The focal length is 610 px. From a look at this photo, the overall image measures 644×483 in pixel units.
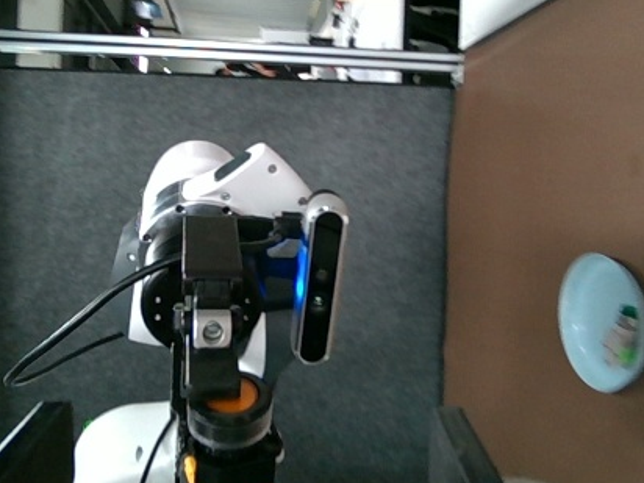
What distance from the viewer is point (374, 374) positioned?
152.3 centimetres

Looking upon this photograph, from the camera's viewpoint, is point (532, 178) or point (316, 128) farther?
point (316, 128)

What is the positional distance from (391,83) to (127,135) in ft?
2.128

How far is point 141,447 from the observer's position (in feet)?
1.950

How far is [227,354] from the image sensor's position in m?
0.263

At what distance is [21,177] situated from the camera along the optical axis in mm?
1399

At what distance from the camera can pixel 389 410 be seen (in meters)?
1.533

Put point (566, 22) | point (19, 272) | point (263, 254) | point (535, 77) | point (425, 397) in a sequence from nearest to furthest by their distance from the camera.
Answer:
point (263, 254) → point (566, 22) → point (535, 77) → point (19, 272) → point (425, 397)

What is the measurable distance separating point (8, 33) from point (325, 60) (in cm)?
70.1

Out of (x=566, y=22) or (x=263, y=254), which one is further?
(x=566, y=22)

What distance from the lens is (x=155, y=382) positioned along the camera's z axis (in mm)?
1456

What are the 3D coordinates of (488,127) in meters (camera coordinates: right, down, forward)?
(0.345, -0.238, 1.256)

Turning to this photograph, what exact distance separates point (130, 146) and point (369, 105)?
584 millimetres

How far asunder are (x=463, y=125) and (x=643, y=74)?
2.054ft

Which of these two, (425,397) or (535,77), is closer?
(535,77)

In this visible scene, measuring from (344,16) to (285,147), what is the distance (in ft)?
5.217

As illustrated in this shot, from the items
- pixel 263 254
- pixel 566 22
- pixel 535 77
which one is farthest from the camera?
pixel 535 77

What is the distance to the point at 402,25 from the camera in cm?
199.6

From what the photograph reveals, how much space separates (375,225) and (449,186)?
0.203 metres

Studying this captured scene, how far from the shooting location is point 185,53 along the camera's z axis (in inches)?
52.06

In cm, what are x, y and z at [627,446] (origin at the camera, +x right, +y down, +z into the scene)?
(39.5, 26.4, 81.4)

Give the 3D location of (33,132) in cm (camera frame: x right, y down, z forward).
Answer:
(-68.5, -26.0, 139.0)

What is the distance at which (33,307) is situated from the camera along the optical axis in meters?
1.431
